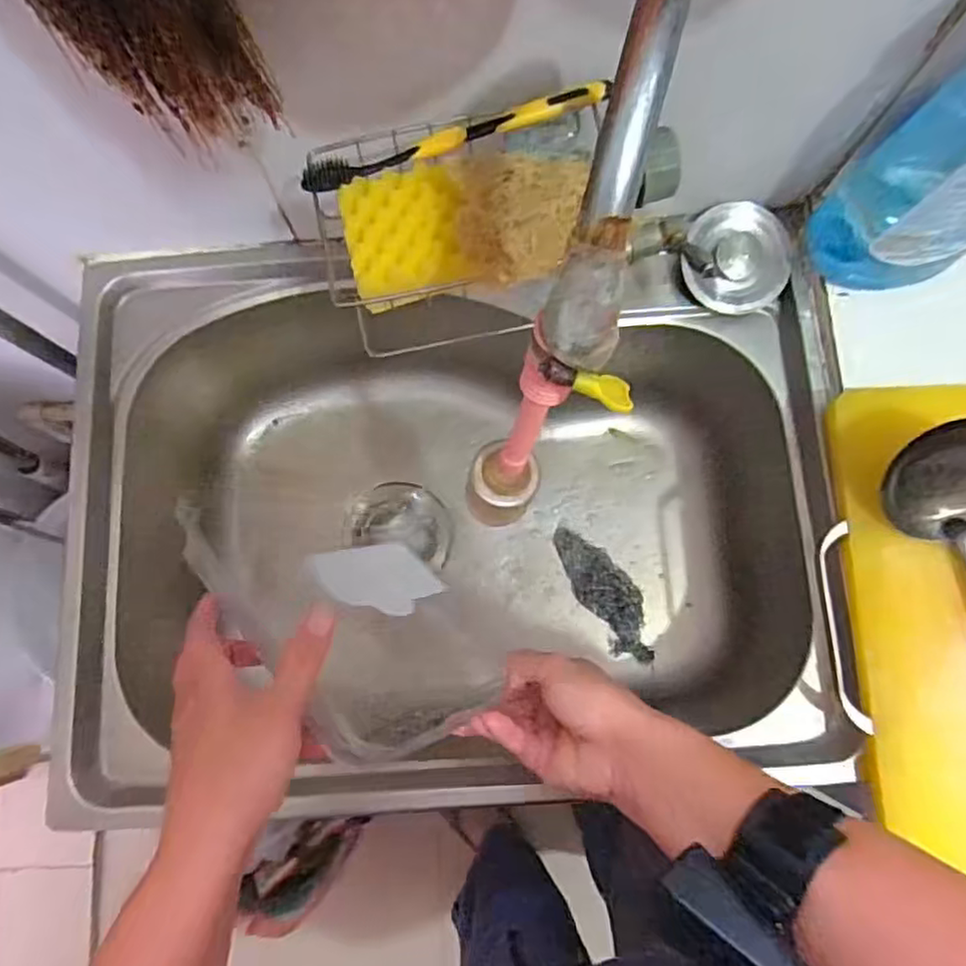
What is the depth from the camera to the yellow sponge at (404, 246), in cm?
38.1
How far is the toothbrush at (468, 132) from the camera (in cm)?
38.0
